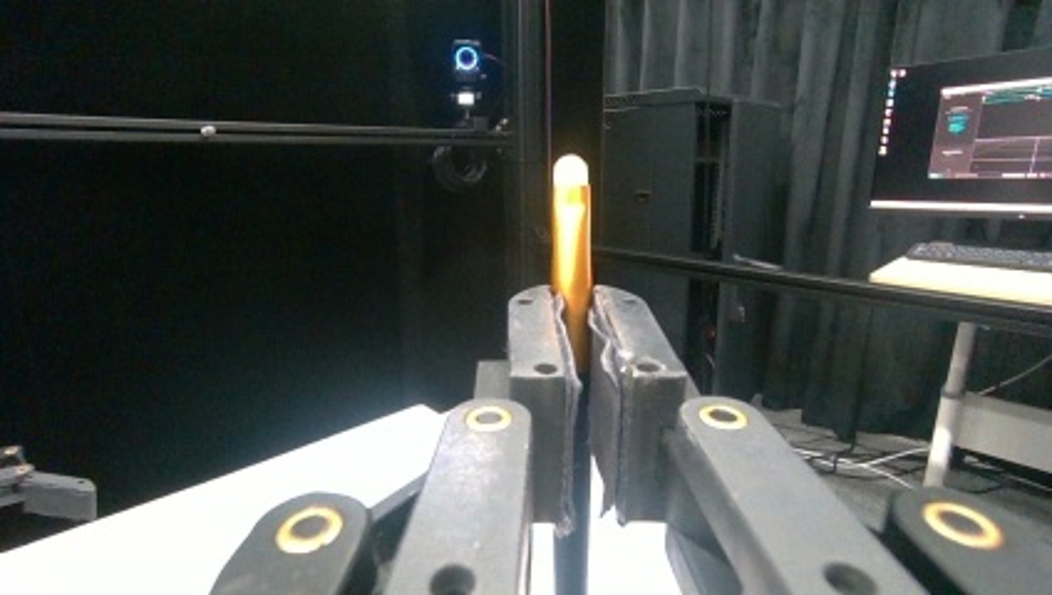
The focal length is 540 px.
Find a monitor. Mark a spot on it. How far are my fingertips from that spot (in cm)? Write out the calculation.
Where the fingertips would meet: at (567, 329), depth ≈ 11.2 cm
Monitor: at (966, 112), depth ≈ 125.1 cm
Forward = object depth − fingertip depth = 125.1 − 11.2 = 113.9 cm
Right of the fingertips ≈ 102.2 cm
Down from the fingertips ≈ -43.9 cm
Straight-line distance = √(forward² + right² + down²) = √(113.9² + 102.2² + (-43.9)²) = 159.2 cm
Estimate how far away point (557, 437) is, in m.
0.076
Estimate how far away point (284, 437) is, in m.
1.291
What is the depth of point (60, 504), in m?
0.326
